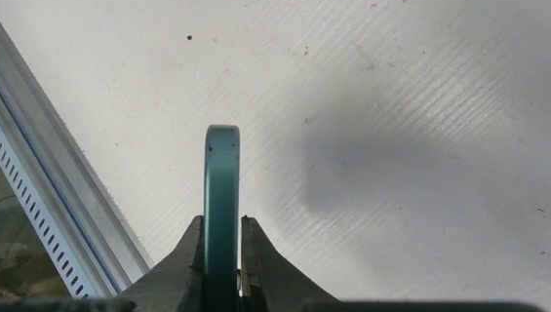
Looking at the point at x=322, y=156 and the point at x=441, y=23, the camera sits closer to the point at x=441, y=23.
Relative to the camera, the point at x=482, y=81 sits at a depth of 9.1 inches.
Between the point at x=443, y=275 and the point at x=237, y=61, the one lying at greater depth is the point at x=237, y=61.
